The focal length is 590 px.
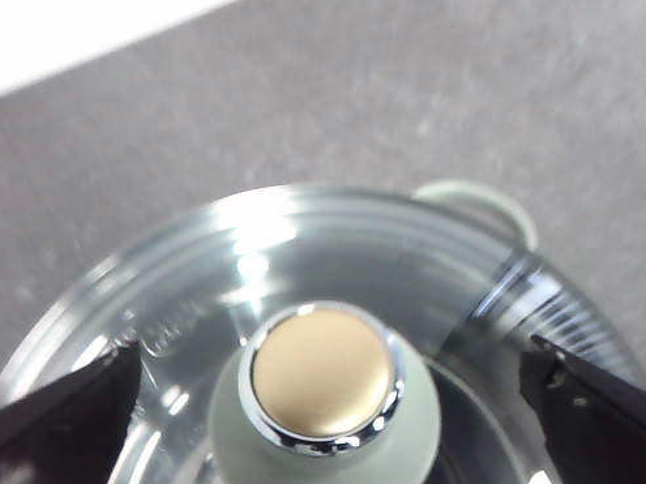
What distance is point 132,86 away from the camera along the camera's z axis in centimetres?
56.0

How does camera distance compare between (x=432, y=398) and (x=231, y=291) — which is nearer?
(x=432, y=398)

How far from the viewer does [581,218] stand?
440 millimetres

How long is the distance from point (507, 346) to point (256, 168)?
0.282 m

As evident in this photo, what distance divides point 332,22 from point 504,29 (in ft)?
0.577

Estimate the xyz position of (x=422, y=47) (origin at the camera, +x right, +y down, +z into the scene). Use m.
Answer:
(0.098, -0.193, 0.585)

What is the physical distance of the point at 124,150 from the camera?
50.7 centimetres

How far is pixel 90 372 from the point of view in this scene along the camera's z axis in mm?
113

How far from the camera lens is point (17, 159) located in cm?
50.9

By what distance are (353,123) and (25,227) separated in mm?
277

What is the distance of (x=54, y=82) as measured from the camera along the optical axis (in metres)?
0.569

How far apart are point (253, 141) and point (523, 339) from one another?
31.8 centimetres

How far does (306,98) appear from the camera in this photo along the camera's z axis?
542mm

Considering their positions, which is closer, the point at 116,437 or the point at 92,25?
the point at 116,437

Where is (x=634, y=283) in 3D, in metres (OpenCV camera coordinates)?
(0.213, 0.029, 0.403)

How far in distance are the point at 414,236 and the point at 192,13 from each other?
47.3cm

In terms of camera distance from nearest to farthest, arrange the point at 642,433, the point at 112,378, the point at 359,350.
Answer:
the point at 642,433 < the point at 112,378 < the point at 359,350

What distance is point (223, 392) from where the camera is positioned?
0.178m

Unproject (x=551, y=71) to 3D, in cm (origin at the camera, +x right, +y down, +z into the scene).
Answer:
(21.4, -16.0, 55.3)

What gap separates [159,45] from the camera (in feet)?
1.967

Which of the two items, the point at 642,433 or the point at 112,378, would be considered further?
the point at 112,378

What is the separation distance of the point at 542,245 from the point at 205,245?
264 millimetres

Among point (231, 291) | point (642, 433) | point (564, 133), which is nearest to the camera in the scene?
point (642, 433)
